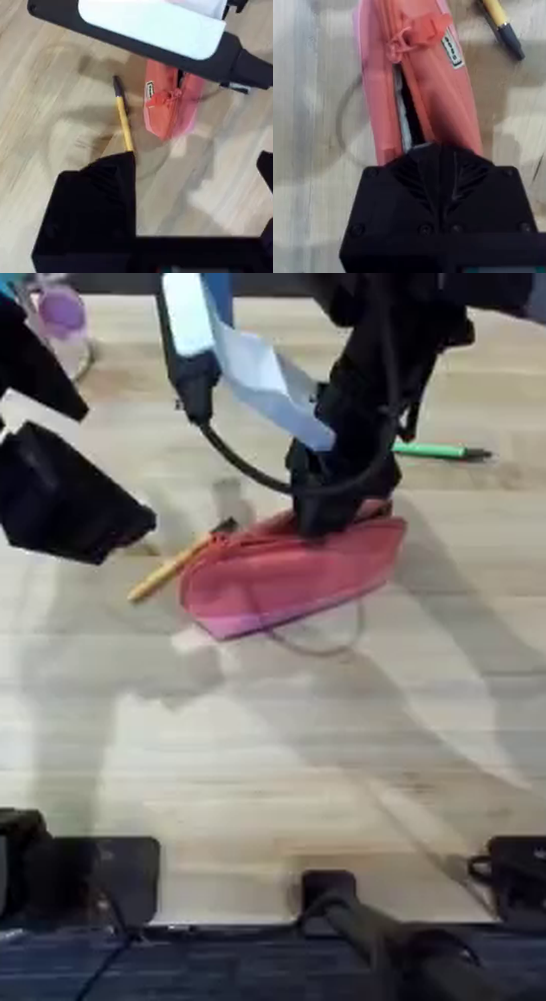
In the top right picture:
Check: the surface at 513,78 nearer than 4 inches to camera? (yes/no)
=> no
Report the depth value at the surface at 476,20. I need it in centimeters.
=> The camera is 23.1 centimeters from the surface at 476,20.
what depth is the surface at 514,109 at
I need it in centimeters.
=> The camera is 24.9 centimeters from the surface at 514,109.
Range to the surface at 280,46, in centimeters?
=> I'd estimate 27.1 centimeters.
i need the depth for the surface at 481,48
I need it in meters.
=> The surface at 481,48 sits about 0.237 meters away.
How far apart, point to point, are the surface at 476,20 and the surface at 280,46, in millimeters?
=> It's about 182 millimeters.
